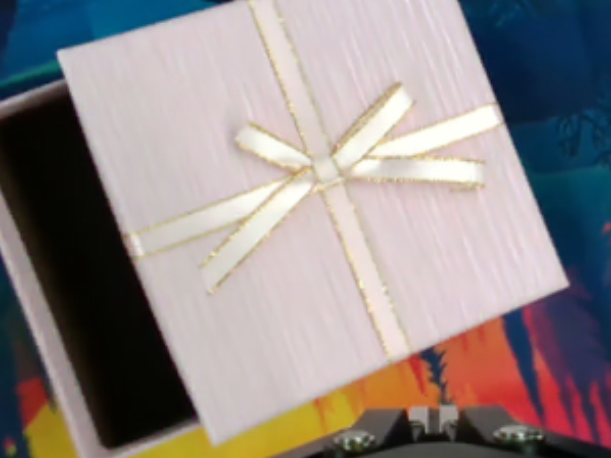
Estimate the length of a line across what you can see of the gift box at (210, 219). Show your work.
Actual size ≈ 19.9 cm
Opposite edges: (20, 294), (494, 108)
Apparent size = √((494 - 20)² + (294 - 108)²) = 509 px
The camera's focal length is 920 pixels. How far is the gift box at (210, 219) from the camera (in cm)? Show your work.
Depth = focal length × actual size / apparent size = 920 × 19.9 / 509 = 36.0 cm
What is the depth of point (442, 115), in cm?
36.4
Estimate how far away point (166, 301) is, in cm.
33.1
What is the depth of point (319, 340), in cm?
34.3
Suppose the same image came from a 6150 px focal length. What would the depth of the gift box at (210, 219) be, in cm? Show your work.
Depth = focal length × actual size / apparent size = 6150 × 19.9 / 509 = 240.4 cm
